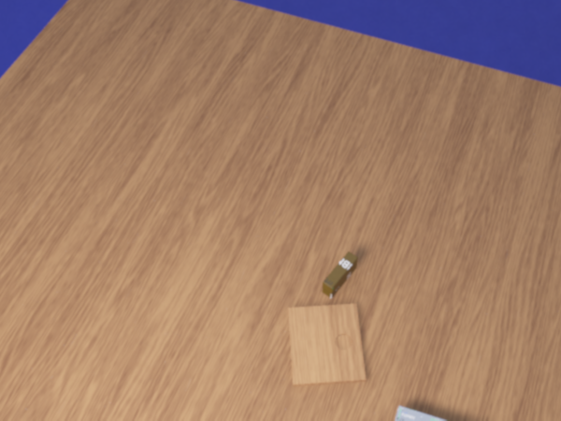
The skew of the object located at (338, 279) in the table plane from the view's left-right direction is 52°.
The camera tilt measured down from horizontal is 56°.
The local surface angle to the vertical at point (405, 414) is 90°.
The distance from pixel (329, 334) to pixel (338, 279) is 0.077 meters.
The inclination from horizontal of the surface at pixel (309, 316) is 0°.
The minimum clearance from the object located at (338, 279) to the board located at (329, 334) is 0.013 meters.
